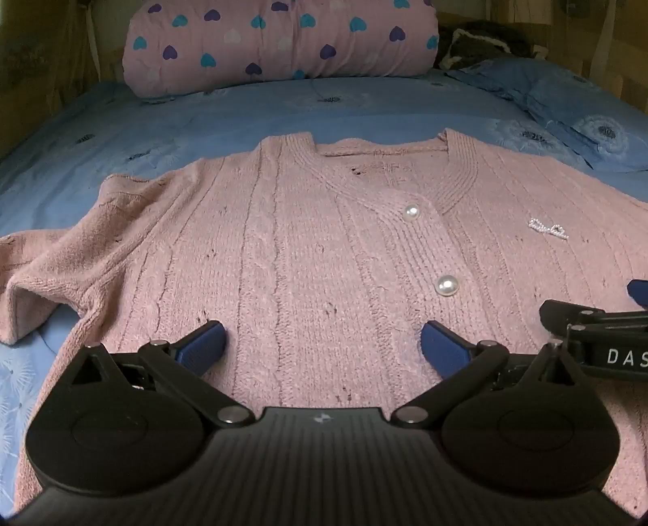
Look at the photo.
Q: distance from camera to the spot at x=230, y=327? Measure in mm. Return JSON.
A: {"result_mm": 151}
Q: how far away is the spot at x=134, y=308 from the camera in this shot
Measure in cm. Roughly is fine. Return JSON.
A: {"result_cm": 16}
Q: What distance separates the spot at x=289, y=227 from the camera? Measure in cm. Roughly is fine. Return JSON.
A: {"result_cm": 21}
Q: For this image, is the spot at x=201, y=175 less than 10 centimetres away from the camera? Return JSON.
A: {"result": false}
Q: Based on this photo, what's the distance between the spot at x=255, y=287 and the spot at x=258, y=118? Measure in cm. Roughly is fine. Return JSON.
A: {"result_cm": 37}
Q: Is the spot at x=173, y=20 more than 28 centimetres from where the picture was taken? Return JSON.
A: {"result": true}
